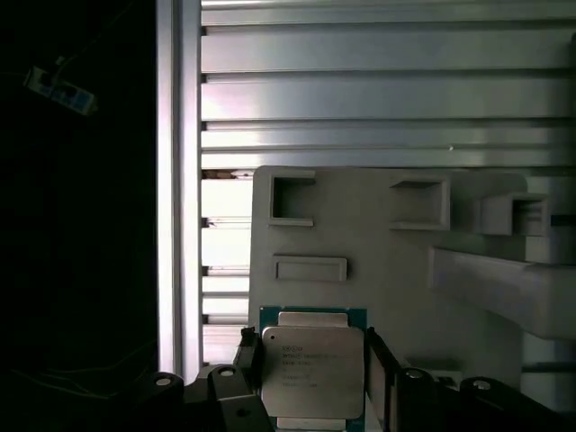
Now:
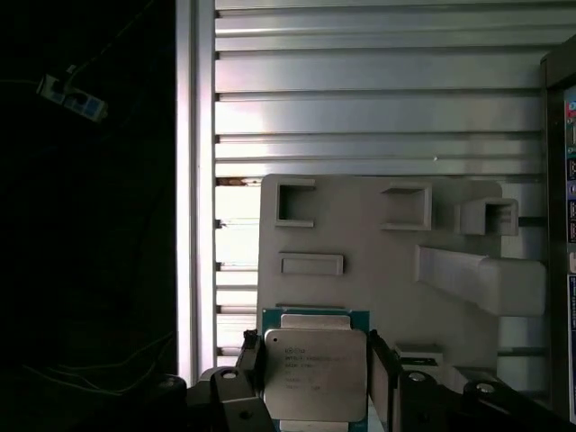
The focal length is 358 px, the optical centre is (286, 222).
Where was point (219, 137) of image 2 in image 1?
[205, 124]
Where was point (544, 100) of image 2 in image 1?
[574, 82]
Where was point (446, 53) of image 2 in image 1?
[463, 29]
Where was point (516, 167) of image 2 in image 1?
[542, 158]
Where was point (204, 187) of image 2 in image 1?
[189, 181]
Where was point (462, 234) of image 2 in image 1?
[481, 234]
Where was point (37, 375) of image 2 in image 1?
[25, 379]
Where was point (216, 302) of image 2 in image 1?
[202, 311]
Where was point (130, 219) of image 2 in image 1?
[121, 217]
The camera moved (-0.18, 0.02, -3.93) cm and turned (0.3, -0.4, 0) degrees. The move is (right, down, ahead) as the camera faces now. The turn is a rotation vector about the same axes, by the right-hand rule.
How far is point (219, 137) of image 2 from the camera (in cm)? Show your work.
Match in image 1: (205, 124)
Lens distortion: small
Without the rotation = (205, 124) rotated by (-0.3, 0.4, 0) degrees = (208, 126)
Shift in x = 208 - 219 = -11 px
Pixels from centre = 208 - 286 = -78 px
Depth = (focal length * move right - pixels from centre * move ahead) / shift = (358 * (-0.18) - (-78) * (-3.93)) / (-11) = (-64.44 - 306.54) / (-11) = -370.98 / (-11) = 33.7 cm
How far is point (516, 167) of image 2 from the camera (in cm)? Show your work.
Match in image 1: (542, 158)
Lens distortion: small
Without the rotation = (542, 158) rotated by (-0.3, 0.4, 0) degrees = (546, 160)
Shift in x = 546 - 516 = 30 px
Pixels from centre = 546 - 286 = 260 px
Depth = (focal length * move right - pixels from centre * move ahead) / shift = (358 * (-0.18) - 260 * (-3.93)) / 30 = (-64.44 - (-1021.8)) / 30 = 957.36 / 30 = 31.9 cm
